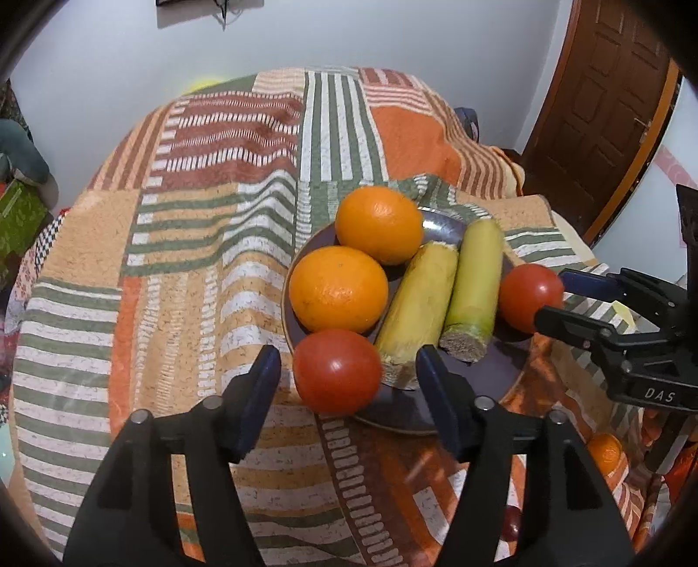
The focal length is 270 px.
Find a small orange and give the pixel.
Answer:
[604,452]

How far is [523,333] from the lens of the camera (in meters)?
0.173

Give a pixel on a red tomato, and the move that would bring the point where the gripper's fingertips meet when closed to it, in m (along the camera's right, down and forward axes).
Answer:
[338,371], offset (-0.005, 0.008, -0.009)

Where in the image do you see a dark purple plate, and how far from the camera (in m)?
(502,371), 0.159 m

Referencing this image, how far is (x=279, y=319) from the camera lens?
178mm

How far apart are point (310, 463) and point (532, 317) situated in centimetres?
16.4

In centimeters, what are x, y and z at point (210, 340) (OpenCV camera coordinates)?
(-10.2, 4.3, 17.4)

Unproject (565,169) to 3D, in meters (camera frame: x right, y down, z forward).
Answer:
(1.537, -0.804, 1.327)

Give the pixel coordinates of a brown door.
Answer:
(602, 109)

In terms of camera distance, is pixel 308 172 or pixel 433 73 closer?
pixel 308 172

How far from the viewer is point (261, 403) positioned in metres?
0.087

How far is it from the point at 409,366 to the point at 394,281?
76mm

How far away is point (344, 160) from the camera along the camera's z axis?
0.302 m

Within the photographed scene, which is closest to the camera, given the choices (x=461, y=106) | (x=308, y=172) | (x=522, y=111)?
(x=308, y=172)

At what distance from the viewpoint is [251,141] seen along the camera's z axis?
269mm

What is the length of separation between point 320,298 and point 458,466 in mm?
136

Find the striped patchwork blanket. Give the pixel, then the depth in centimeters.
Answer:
(175, 262), 20.9 centimeters

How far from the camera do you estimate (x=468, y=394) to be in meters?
0.081

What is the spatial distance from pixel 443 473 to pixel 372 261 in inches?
5.69

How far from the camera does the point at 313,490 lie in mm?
110

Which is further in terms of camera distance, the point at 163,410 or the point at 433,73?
the point at 433,73

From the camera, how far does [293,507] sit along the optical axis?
3.92 inches
